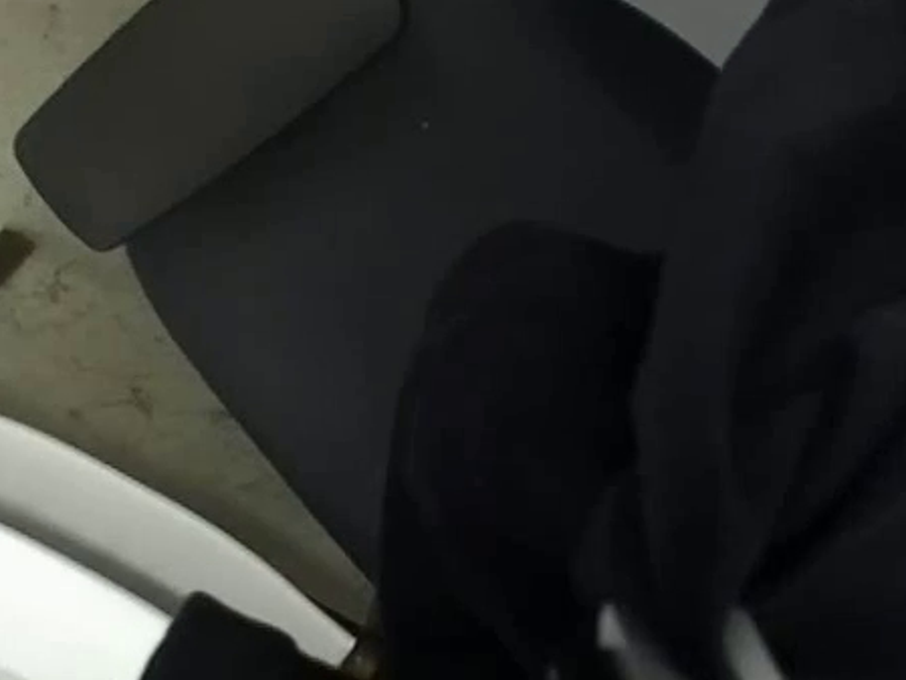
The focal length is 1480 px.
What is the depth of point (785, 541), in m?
0.179
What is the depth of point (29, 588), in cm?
105.2
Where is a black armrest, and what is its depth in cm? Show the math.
Pixel: (208, 67)
Opposite edges: (149, 2), (265, 142)
Size in pixels = √((265 - 149)² + (142 - 2)²) = 182 px
Actual size ≈ 9.3 cm
Depth = focal length × actual size / size in pixels = 1480 × 9.3 / 182 = 75.6 cm
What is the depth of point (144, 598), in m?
1.069
